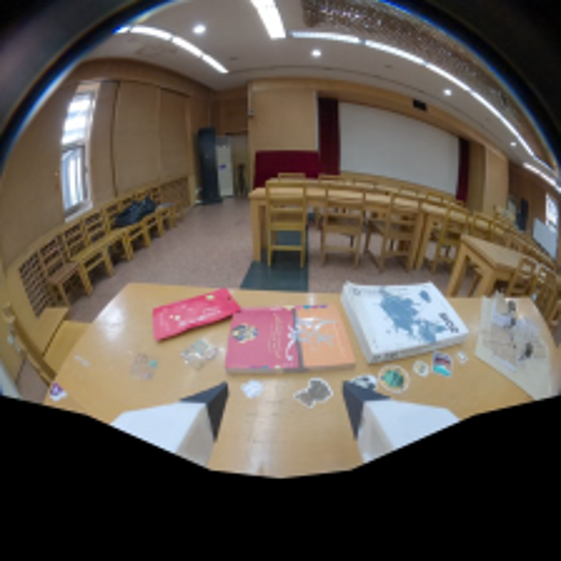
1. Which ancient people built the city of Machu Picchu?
The Inca
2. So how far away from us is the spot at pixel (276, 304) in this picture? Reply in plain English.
I'd say 540 millimetres.
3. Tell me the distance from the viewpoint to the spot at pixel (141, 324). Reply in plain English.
The spot at pixel (141, 324) sits about 459 millimetres away.
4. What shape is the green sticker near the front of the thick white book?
Round
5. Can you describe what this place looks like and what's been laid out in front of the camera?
It's a large wood-panelled hall with rows of wooden chairs and tables facing a big white screen. On the nearest table are a few books, a flat red item and a scattering of stickers, with two white and black gripper fingers reaching in from the bottom.
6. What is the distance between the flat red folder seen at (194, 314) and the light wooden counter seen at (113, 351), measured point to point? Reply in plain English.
It's about 227 millimetres.
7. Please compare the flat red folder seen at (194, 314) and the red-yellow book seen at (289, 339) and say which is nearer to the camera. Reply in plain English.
That's the red-yellow book.
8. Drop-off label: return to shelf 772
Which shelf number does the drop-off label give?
The label gives shelf 772.
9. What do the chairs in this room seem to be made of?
Wood
